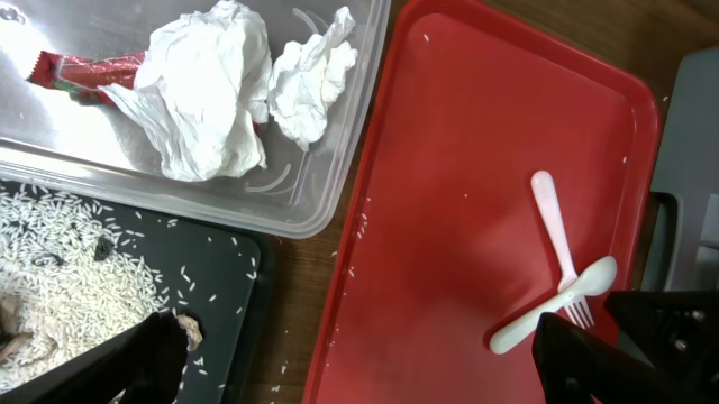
depth at the spot at pixel (x=700, y=54) (centimeters): 38
depth at the spot at pixel (x=154, y=257) (centimeters): 26
the spot at pixel (x=649, y=375) z-depth (centimeters): 6
more remote of the spot at pixel (x=221, y=120) and the spot at pixel (x=251, y=196): spot at pixel (x=251, y=196)
the spot at pixel (x=130, y=66) observed depth (centimeters): 23
